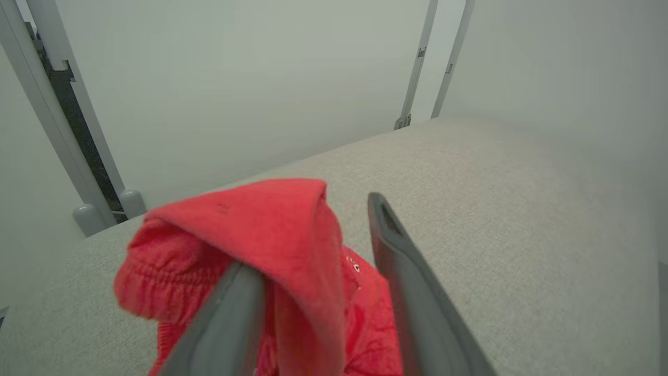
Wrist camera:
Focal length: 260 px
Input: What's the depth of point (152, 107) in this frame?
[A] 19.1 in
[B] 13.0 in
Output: A
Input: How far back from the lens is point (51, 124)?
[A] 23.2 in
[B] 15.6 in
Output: B
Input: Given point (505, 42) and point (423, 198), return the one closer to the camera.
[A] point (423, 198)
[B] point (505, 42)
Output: A
